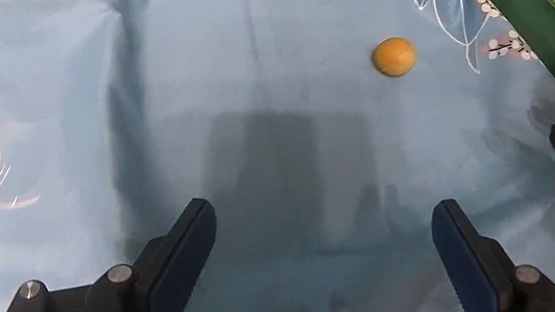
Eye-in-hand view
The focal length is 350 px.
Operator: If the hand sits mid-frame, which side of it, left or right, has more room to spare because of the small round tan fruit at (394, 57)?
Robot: left
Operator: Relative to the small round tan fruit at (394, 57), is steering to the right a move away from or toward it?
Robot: toward
